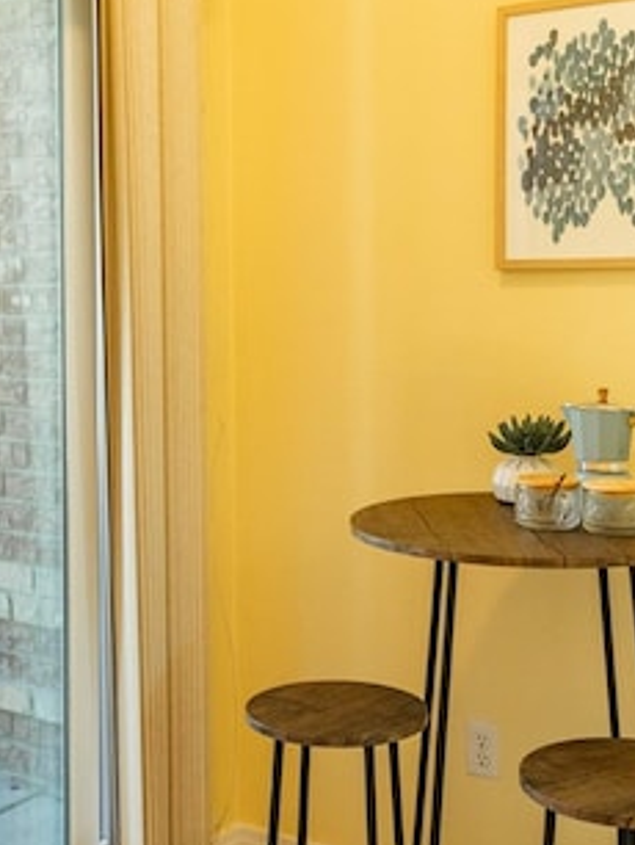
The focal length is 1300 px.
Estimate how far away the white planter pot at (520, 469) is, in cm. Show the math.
Opposite edges: (492, 472), (561, 472)
Physical span ≈ 12.6 cm
Span in pixels = 561 - 492 = 69 px
Depth = focal length · physical span / span in pixels = 1300 · 12.6 / 69 = 237.4 cm
